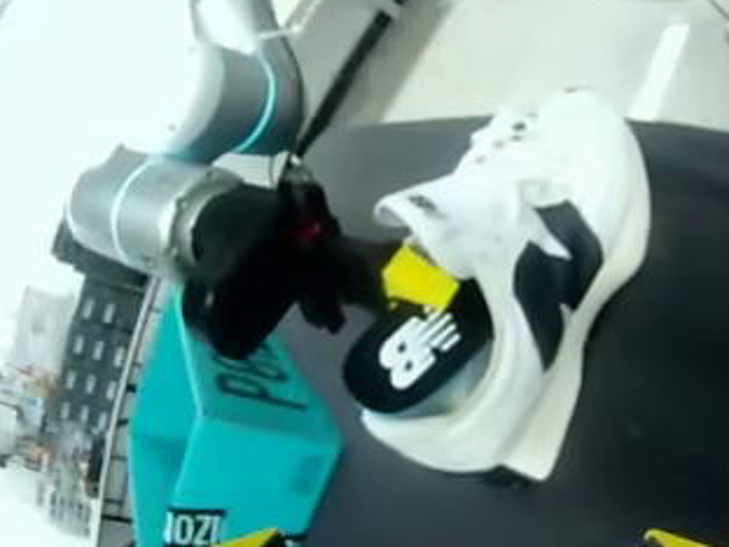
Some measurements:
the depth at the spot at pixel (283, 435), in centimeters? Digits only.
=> 44.6
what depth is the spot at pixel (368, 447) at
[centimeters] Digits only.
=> 45.5
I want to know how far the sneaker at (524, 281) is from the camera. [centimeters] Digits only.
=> 25.5
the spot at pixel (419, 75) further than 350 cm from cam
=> No
